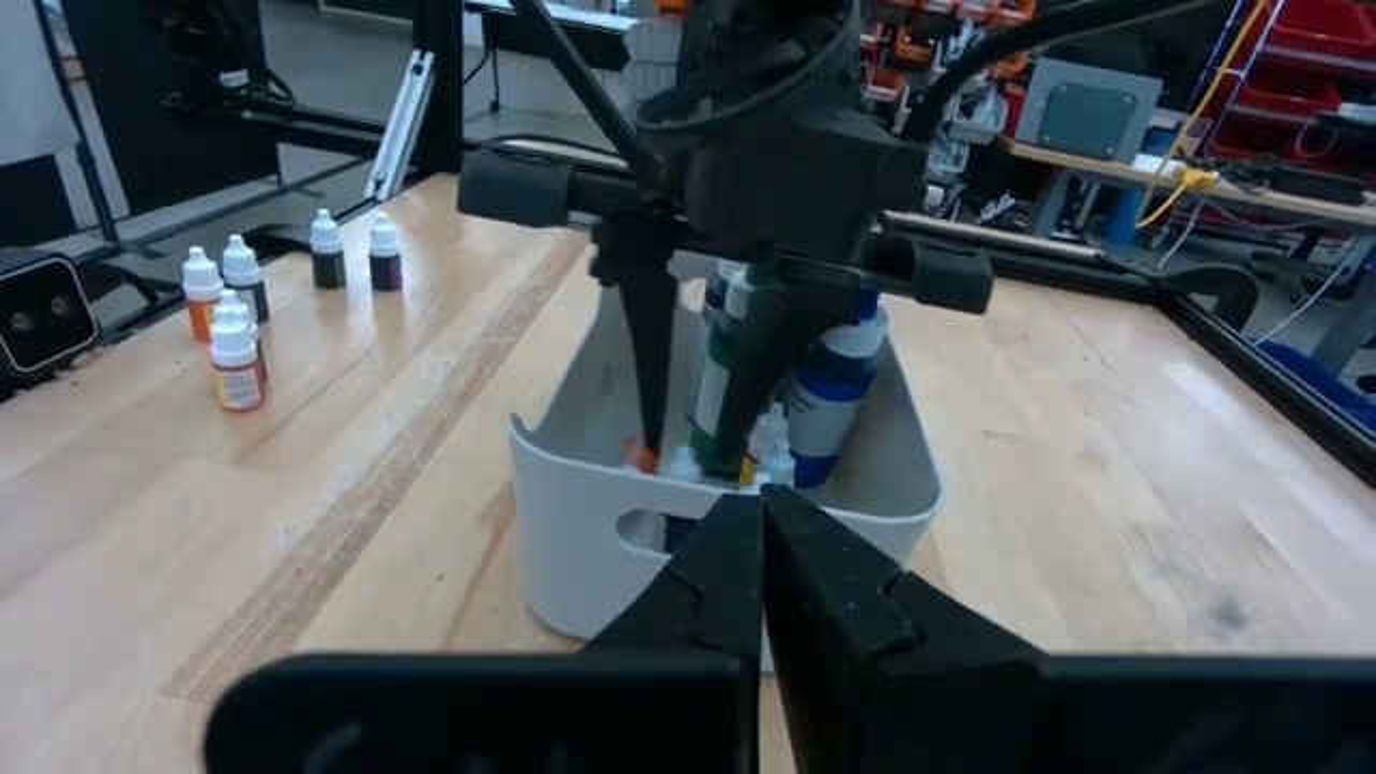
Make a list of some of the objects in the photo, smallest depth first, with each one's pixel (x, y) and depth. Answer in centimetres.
- white plastic bin: [575, 493]; 20.3 cm
- gray metal box: [1073, 108]; 190.5 cm
- white plastic bin: [987, 119]; 193.8 cm
- white plastic bin: [947, 164]; 198.4 cm
- red plastic bin: [1278, 89]; 330.4 cm
- red plastic bin: [1237, 138]; 339.3 cm

